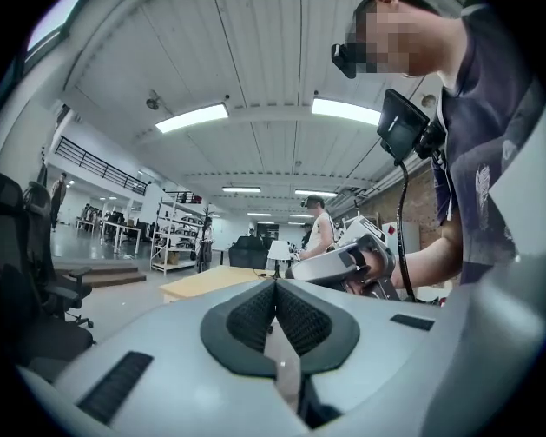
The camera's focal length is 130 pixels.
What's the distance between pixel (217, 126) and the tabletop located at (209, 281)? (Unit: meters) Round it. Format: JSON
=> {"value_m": 2.3}
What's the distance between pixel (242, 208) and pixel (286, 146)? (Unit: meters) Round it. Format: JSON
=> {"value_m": 3.0}
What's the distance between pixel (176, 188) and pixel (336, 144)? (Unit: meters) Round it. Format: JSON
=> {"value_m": 7.9}
